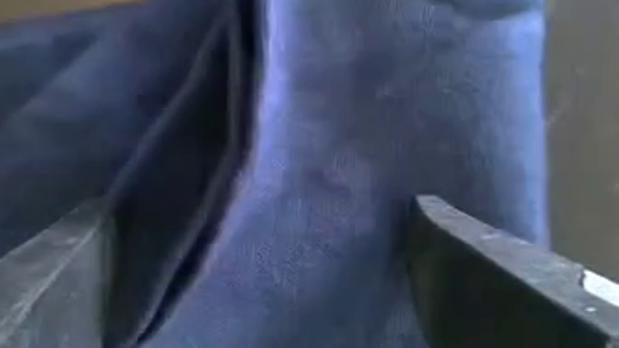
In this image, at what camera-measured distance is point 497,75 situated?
110mm

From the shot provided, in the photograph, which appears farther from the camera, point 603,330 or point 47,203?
point 47,203

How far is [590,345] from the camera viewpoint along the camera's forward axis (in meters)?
0.07

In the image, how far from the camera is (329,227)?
10.8 centimetres

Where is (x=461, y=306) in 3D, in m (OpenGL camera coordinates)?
(0.021, -0.018, -0.091)

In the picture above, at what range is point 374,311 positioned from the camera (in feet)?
0.37

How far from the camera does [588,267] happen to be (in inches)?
5.35

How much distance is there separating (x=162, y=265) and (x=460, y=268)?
0.05m

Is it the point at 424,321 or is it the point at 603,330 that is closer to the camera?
the point at 603,330

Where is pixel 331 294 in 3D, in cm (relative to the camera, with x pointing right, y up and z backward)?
(0.3, -2.1, -11.0)

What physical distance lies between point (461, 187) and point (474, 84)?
0.058 ft

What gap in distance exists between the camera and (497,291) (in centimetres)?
8.3

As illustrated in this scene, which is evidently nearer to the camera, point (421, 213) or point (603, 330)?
point (603, 330)

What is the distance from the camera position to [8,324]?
0.06 meters

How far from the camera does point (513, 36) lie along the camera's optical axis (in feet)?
0.36

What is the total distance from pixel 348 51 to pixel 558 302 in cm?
5.2

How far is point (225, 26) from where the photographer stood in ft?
0.35

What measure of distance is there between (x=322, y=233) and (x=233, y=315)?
21mm

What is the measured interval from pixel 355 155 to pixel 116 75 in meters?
0.05

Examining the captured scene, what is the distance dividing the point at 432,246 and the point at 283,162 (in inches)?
1.05

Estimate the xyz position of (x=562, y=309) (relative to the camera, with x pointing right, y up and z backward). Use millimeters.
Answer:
(27, -14, -72)
